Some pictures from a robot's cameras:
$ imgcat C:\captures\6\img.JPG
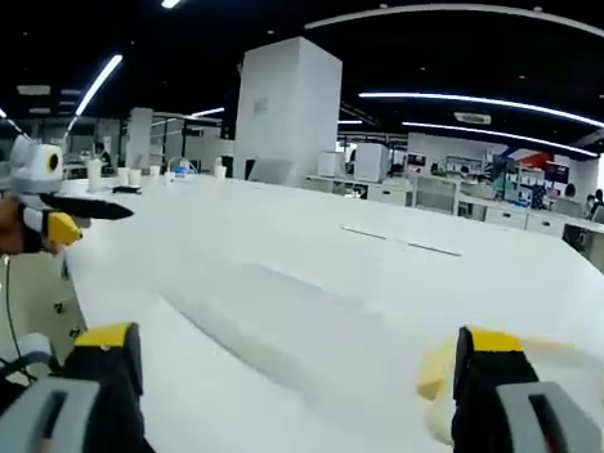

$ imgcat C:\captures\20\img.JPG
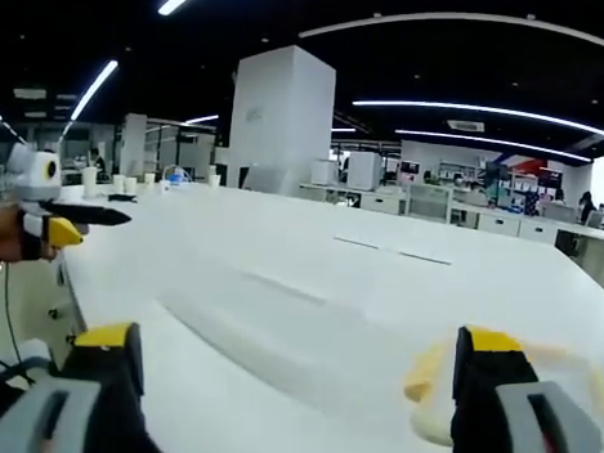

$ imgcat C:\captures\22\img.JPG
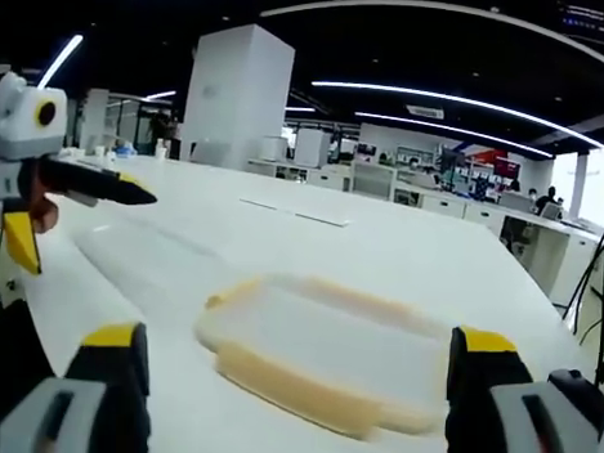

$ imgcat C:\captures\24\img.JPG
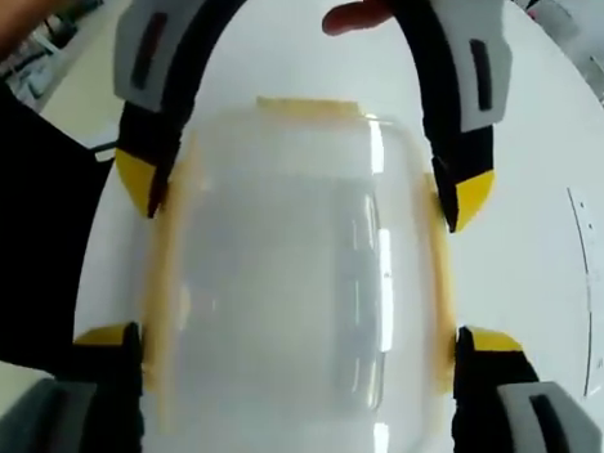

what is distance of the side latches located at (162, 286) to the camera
roughly 0.185 m
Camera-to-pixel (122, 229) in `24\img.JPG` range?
roughly 0.199 m
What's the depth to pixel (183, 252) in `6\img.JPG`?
roughly 0.403 m
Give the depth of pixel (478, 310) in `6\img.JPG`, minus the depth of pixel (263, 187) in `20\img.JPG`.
-1.851 m
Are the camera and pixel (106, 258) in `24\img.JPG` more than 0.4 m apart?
nope
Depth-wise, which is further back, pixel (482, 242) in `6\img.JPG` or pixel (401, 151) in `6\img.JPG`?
pixel (401, 151) in `6\img.JPG`
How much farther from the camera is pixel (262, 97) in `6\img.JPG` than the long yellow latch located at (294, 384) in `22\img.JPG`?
3.131 m
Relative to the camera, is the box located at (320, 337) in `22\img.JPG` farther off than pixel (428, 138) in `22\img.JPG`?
nope
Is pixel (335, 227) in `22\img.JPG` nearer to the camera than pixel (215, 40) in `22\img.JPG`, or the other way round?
pixel (335, 227) in `22\img.JPG`
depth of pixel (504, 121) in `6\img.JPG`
roughly 4.611 m
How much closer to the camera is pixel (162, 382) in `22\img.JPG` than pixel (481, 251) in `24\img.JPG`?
0.066 m
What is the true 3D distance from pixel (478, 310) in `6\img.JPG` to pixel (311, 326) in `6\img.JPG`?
roughly 0.215 m
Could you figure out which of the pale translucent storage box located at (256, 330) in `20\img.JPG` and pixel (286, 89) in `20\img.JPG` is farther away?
pixel (286, 89) in `20\img.JPG`
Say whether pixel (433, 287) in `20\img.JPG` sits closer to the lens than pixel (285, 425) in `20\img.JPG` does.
nope
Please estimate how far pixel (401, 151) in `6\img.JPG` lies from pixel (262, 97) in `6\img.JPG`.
roughly 3.251 m
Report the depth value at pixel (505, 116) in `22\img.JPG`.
roughly 4.078 m
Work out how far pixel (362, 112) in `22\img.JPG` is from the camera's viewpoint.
roughly 5.224 m
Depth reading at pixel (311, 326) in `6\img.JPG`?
roughly 0.253 m
